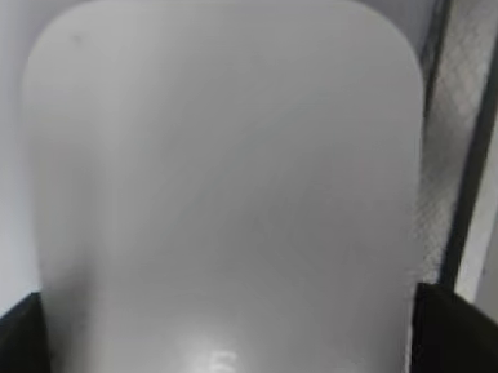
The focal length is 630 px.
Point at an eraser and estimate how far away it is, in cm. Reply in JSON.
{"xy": [226, 261], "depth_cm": 10.1}
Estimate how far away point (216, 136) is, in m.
0.097
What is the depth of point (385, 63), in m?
0.094
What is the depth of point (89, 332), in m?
0.108
